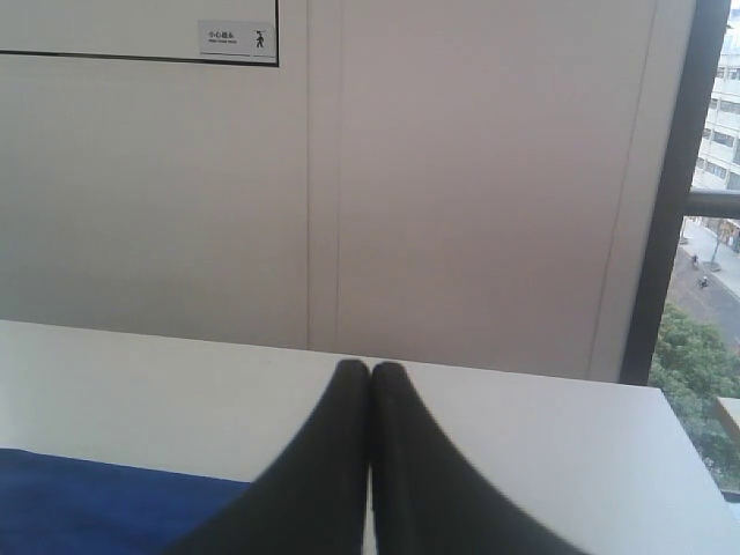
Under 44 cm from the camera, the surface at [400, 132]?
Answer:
nope
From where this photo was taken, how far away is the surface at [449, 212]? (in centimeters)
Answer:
95.8 cm
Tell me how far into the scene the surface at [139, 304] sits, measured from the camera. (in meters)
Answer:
1.086 m
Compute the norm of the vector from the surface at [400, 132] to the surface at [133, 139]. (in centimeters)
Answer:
45.8 cm
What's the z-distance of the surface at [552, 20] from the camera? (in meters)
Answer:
0.845 m
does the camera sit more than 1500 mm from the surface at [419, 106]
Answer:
nope
